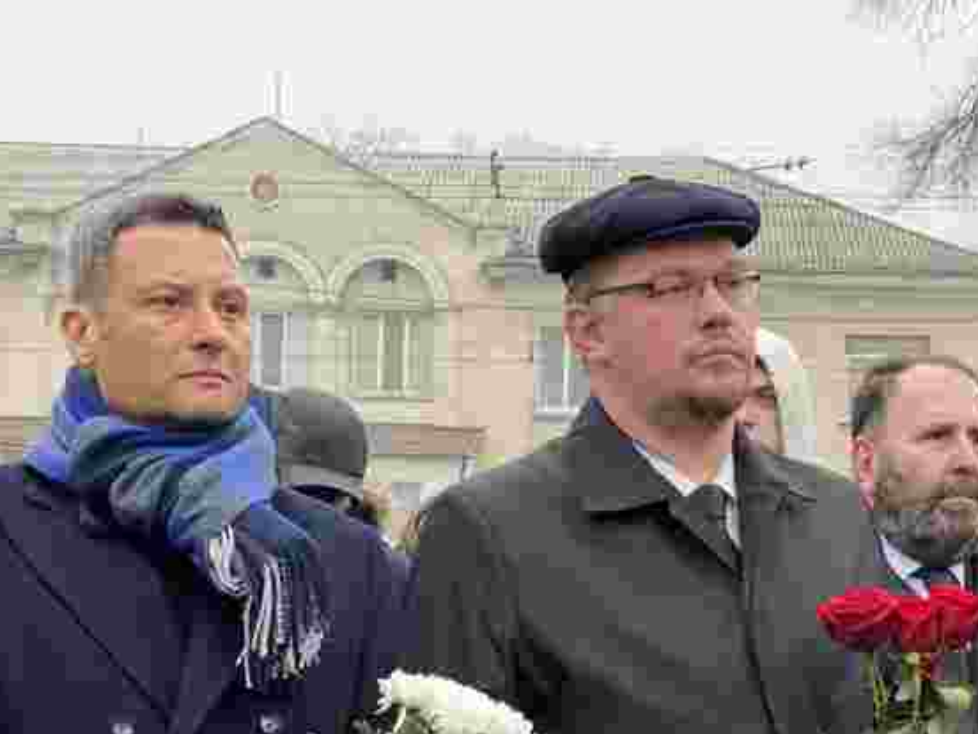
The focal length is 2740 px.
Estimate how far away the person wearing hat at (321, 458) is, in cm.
633.6
